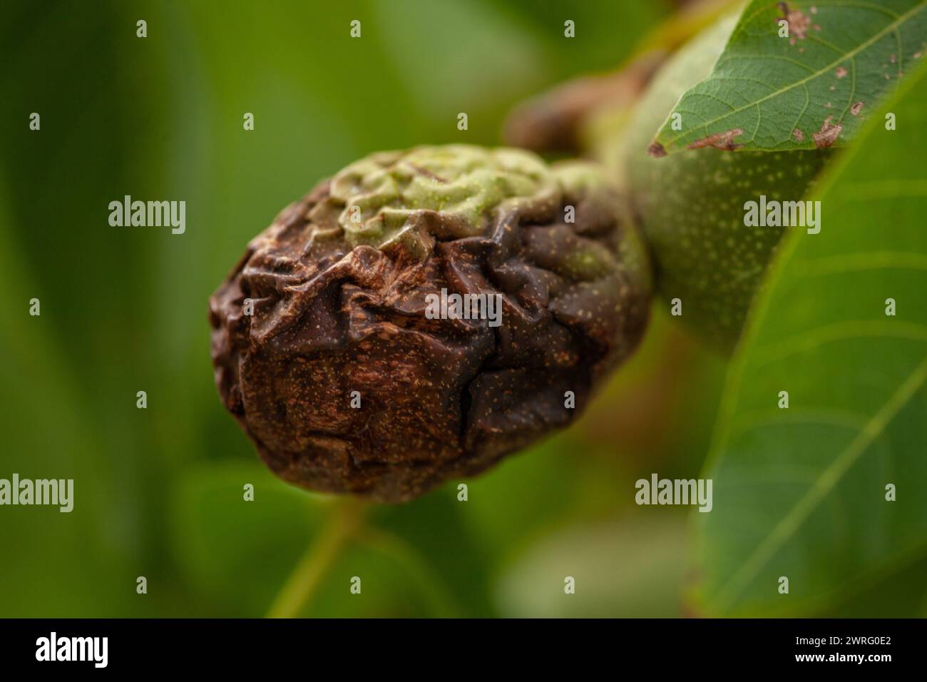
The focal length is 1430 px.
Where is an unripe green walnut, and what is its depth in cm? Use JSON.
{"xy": [410, 354], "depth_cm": 14.3}
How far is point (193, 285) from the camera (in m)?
0.21
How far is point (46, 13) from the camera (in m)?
0.19
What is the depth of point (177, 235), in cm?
20.6
